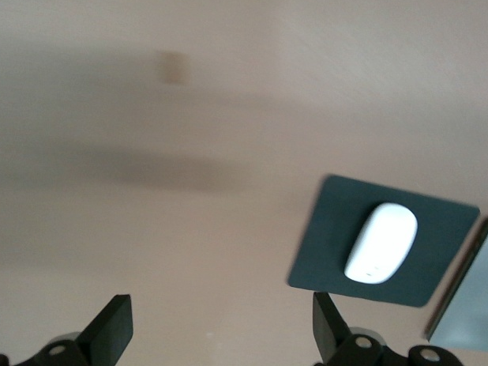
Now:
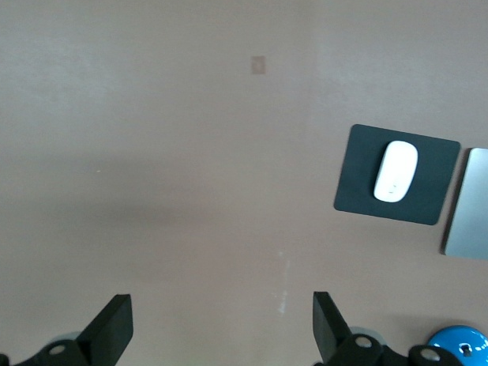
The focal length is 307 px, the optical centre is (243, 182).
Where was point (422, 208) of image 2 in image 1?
[408, 288]
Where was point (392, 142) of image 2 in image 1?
[380, 205]
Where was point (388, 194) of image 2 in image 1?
[365, 275]
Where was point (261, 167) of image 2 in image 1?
[180, 227]
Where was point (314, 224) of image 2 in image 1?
[257, 301]
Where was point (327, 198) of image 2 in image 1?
[278, 270]
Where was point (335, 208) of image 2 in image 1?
[289, 284]
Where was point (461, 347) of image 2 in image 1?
out of view
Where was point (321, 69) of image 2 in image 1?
[281, 84]
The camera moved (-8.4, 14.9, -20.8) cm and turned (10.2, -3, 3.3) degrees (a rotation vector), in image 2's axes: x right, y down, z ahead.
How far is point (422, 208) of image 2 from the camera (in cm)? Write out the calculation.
In image 1: (408, 288)
Lens distortion: small
With the camera's turn undone = (408, 288) rotated by (-10.2, 3, -3.3) degrees = (452, 347)
Disparity in y = 347 - 208 = 139 px
Pixels from centre = 347 - 182 = 165 px
Depth = (focal length * move down - pixels from centre * move ahead) / disparity = (307 * 14.9 - 165 * (-20.8)) / 139 = (4574.3 - (-3432)) / 139 = 8006.3 / 139 = 57.6 cm
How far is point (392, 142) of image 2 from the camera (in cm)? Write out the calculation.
In image 1: (380, 205)
Lens distortion: small
With the camera's turn undone = (380, 205) rotated by (-10.2, 3, -3.3) degrees = (407, 254)
Disparity in y = 254 - 142 = 112 px
Pixels from centre = 254 - 182 = 72 px
Depth = (focal length * move down - pixels from centre * move ahead) / disparity = (307 * 14.9 - 72 * (-20.8)) / 112 = (4574.3 - (-1497.6)) / 112 = 6071.9 / 112 = 54.2 cm
